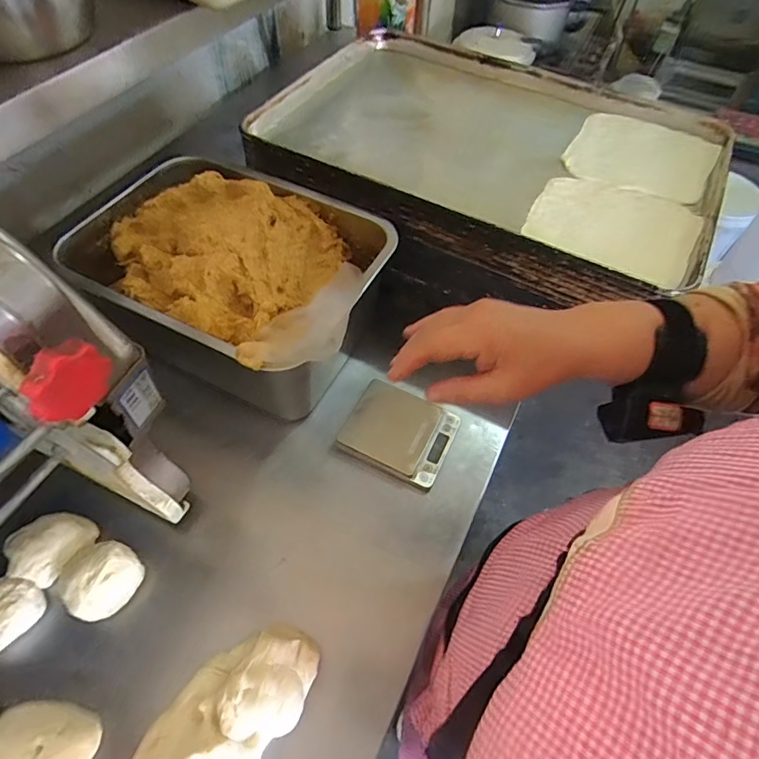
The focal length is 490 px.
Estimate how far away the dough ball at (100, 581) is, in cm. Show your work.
Endpoints: (66, 611), (135, 552)
Physical span ≈ 8.8 cm
Span in the image = √((135 - 66)² + (611 - 552)²) = 91 px
Depth = focal length × physical span / span in the image = 490 × 8.8 / 91 = 47.4 cm
